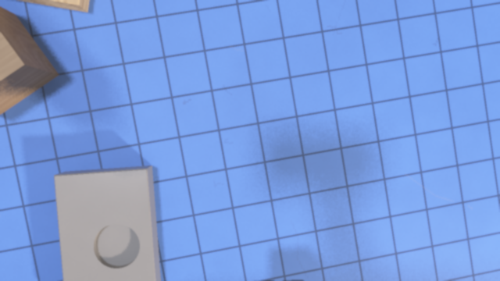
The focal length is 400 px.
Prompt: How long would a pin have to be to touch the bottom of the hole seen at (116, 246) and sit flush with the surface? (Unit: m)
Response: About 0.003 m

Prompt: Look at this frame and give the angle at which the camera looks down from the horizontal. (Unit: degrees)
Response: About 85 degrees

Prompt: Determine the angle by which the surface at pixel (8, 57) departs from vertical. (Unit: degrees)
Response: About 90 degrees

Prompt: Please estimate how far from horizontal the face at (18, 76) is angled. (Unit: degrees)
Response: About 90 degrees

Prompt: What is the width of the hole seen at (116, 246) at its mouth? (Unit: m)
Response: About 0.019 m

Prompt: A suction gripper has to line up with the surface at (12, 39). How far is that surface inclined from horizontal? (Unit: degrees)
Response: About 90 degrees

